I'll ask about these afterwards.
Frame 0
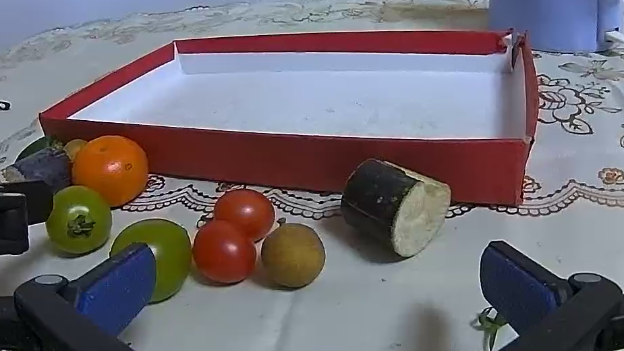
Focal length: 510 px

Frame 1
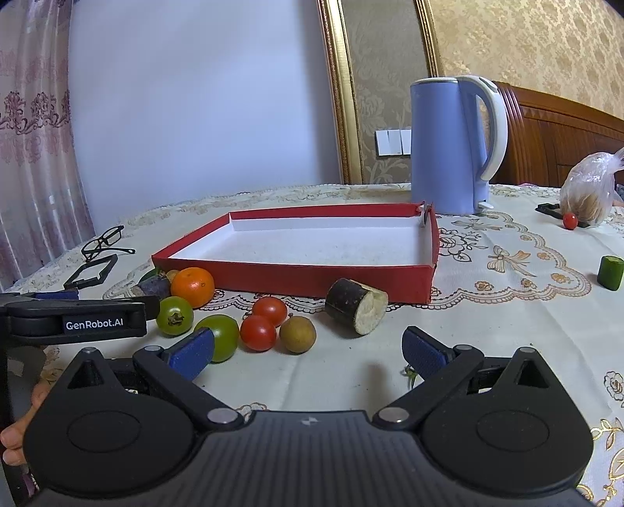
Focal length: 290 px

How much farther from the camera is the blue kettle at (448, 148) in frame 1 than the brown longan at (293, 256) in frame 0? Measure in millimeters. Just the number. 212
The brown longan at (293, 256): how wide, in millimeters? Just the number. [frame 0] 26
